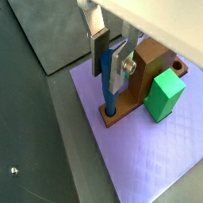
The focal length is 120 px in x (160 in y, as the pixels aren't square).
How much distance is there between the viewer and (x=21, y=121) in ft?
0.595

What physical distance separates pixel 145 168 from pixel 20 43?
0.328 m

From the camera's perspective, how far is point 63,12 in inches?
13.01

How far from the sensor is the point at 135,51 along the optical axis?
0.168 metres

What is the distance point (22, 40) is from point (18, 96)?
16.3 centimetres

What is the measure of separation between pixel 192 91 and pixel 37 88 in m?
0.309

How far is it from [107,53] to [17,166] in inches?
5.61

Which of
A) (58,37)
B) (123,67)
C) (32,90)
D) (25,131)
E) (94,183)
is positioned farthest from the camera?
(58,37)

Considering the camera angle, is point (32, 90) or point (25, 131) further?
point (32, 90)

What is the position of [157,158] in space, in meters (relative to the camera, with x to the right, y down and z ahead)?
(0.086, 0.062, 0.182)

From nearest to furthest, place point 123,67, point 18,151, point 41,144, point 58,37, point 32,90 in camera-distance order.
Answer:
1. point 123,67
2. point 18,151
3. point 41,144
4. point 32,90
5. point 58,37

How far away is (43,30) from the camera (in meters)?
0.324

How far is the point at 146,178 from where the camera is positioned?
0.172 meters

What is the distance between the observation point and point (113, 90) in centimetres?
13.3

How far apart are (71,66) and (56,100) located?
91 millimetres

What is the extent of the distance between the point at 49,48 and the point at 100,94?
0.192 m

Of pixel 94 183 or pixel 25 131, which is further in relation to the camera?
pixel 94 183

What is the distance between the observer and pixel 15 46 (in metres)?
0.261

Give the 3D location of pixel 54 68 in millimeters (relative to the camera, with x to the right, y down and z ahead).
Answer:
(-125, -71, 345)

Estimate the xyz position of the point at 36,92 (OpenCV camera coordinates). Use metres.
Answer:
(-0.132, -0.016, 0.261)

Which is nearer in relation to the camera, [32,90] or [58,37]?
[32,90]

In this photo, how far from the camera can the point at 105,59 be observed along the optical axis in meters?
0.139

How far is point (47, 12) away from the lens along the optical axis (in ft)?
1.051
